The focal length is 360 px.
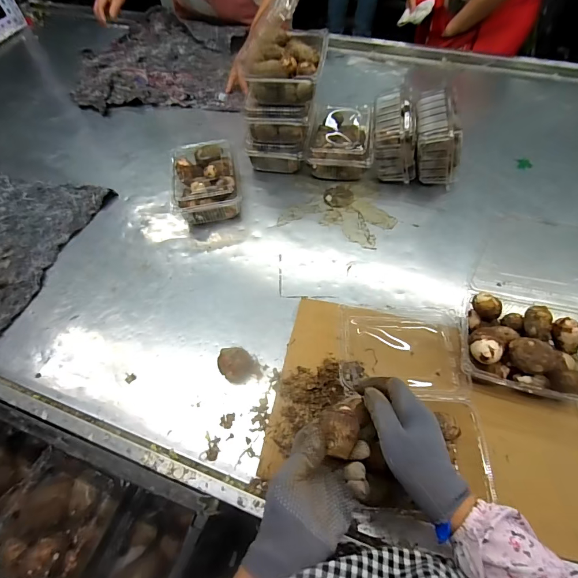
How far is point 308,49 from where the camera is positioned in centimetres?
62.4

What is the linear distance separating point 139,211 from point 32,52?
88.8cm

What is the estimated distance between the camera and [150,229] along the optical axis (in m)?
0.690

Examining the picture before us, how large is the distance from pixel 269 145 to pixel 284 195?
0.098 m

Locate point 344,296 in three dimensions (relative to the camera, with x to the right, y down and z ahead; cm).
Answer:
(9.1, 1.2, 59.5)

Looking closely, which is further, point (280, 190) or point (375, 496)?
point (280, 190)

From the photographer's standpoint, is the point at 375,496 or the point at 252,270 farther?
the point at 252,270

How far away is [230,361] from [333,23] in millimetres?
2649

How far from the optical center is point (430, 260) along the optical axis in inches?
24.63

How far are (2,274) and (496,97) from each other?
112.7 centimetres

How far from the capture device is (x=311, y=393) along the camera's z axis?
51.0cm

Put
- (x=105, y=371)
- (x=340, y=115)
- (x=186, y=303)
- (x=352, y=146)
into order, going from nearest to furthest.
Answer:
(x=105, y=371) < (x=186, y=303) < (x=352, y=146) < (x=340, y=115)

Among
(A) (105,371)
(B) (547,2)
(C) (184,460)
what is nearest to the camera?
(C) (184,460)

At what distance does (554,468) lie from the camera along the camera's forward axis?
17.92 inches

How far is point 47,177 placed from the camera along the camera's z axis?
2.521 ft

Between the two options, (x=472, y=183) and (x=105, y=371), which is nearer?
(x=105, y=371)

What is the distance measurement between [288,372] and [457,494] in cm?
25.8

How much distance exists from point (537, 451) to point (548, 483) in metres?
0.037

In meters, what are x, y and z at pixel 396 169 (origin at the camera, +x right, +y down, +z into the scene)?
(0.206, -0.230, 0.694)

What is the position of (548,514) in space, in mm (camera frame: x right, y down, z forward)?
(312, 272, 433)

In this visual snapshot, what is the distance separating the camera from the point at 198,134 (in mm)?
846

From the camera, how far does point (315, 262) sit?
635mm

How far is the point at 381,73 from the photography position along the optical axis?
0.924 metres
